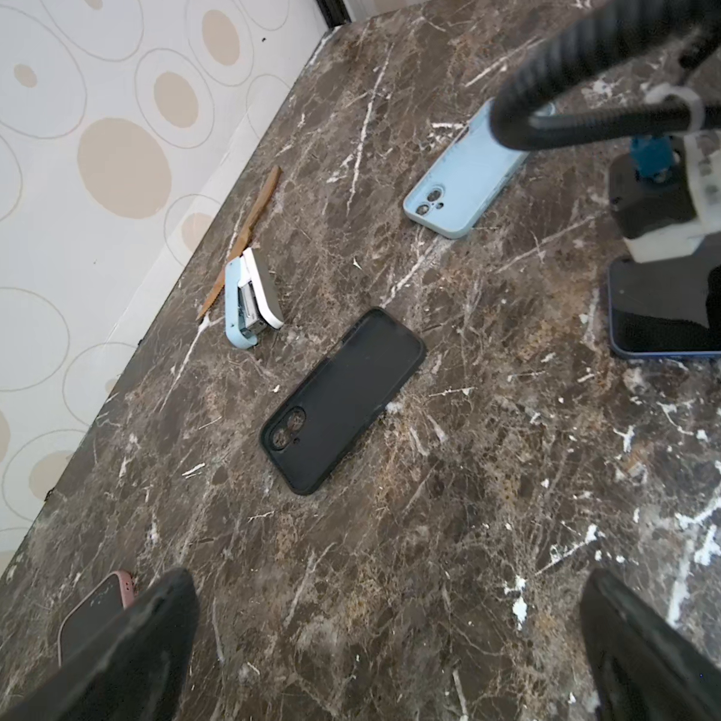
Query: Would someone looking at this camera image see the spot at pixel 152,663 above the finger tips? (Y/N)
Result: N
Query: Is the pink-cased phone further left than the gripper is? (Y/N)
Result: Y
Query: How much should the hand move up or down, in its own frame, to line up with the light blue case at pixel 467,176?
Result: Up by 2.4 inches
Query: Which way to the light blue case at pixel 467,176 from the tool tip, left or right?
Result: Right
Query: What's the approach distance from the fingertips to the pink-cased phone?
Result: 6.6 inches
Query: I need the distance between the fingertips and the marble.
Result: 7.4 inches
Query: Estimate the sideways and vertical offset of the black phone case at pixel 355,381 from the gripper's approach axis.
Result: Left by 0.9 inches; down by 3.1 inches
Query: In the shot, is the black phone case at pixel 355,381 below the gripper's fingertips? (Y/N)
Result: N
